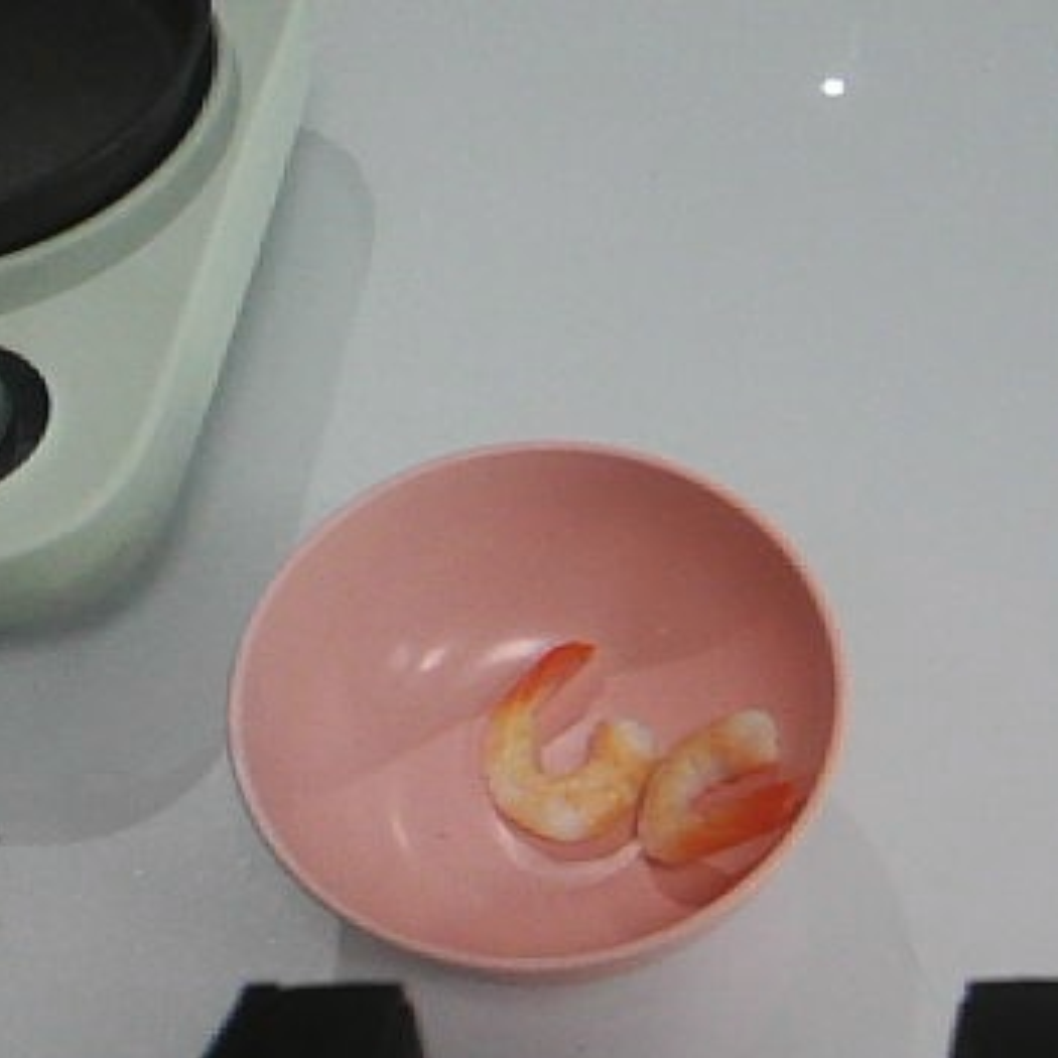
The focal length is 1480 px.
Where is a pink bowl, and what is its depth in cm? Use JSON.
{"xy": [485, 557], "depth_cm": 37.3}
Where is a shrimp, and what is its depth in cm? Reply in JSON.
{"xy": [684, 829], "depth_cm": 35.5}
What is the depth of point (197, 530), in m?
0.423
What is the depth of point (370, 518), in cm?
35.5
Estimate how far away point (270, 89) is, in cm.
43.3
